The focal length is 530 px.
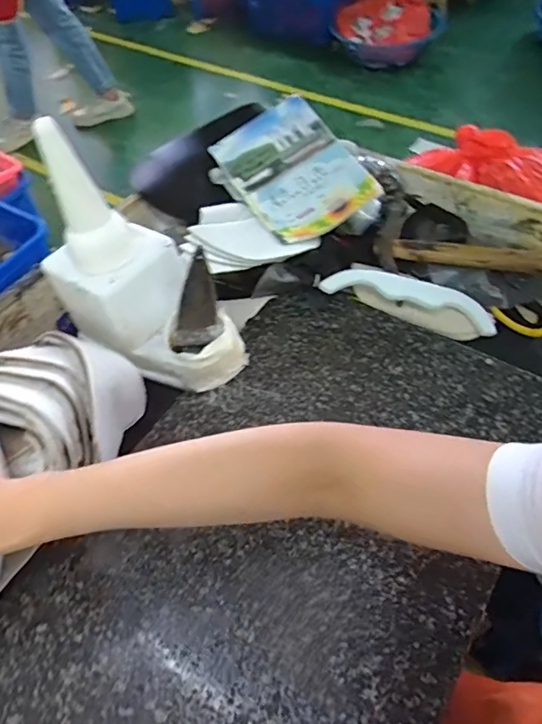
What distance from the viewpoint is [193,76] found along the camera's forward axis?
8.083 feet

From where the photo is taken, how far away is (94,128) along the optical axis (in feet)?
7.427

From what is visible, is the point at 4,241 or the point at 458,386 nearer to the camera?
the point at 458,386

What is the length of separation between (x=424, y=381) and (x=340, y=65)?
2.101 meters

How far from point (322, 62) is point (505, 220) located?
1.961m

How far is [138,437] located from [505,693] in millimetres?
420

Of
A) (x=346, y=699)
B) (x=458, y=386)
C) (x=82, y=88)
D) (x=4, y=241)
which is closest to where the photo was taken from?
(x=346, y=699)

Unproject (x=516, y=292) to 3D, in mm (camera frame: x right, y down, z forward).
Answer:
(280, -79, 609)

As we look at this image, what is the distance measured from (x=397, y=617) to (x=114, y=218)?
1.467 ft

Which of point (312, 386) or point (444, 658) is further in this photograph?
point (312, 386)

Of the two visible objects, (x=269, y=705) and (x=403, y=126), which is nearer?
(x=269, y=705)

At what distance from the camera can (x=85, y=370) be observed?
492 mm

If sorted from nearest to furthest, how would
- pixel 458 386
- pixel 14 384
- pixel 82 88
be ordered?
pixel 14 384 → pixel 458 386 → pixel 82 88

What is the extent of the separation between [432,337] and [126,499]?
1.238ft

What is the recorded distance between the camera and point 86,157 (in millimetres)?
2325

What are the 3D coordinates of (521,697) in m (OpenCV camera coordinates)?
(0.215, 0.288, 0.459)

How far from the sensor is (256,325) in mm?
624

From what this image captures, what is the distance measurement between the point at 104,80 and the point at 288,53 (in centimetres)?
83.1

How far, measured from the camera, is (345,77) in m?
2.193

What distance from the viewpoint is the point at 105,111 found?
2275mm

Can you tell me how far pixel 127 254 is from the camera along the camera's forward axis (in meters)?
0.543

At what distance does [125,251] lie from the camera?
542 mm

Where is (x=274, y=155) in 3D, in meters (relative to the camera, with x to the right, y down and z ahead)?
(0.004, -0.270, 0.700)
